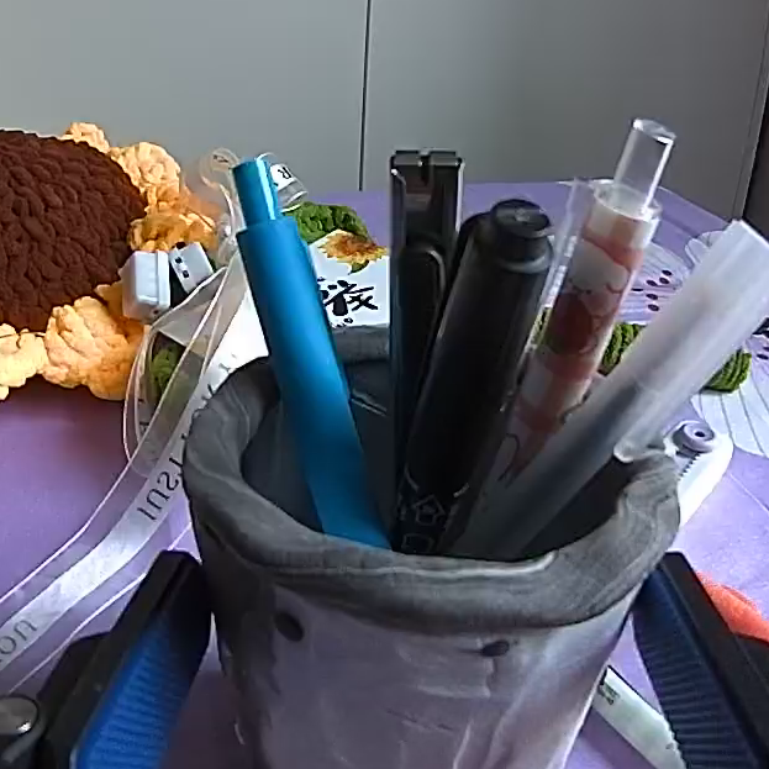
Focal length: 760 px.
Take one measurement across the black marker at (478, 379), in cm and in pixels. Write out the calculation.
Real size ≈ 1.2 cm
Endpoints: (427, 366), (514, 389)
Size in the image = sqrt((514 - 427)^2 + (389 - 366)^2) = 90 px
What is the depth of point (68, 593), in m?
0.192
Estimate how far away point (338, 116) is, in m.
0.663
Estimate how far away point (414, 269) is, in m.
0.112
